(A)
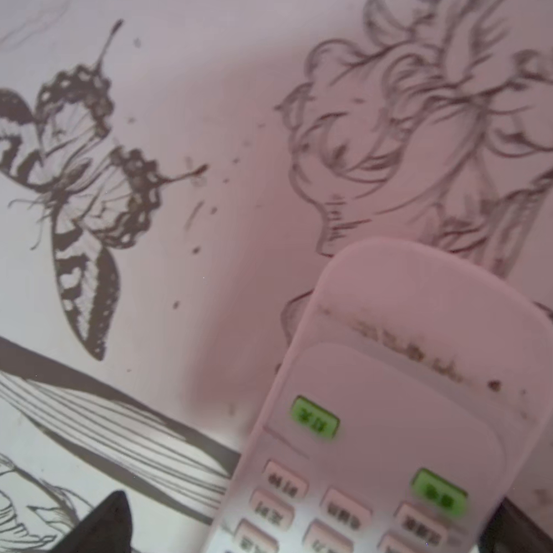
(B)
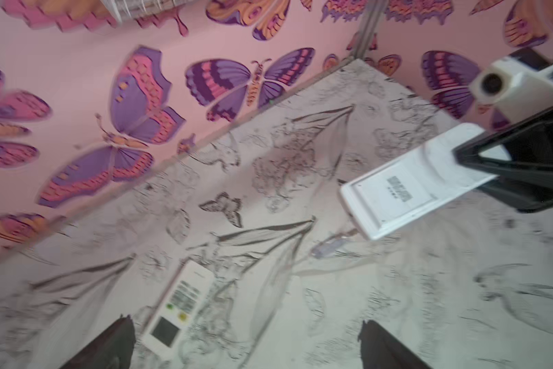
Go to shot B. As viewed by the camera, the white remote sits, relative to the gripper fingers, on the left.
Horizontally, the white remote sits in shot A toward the right.
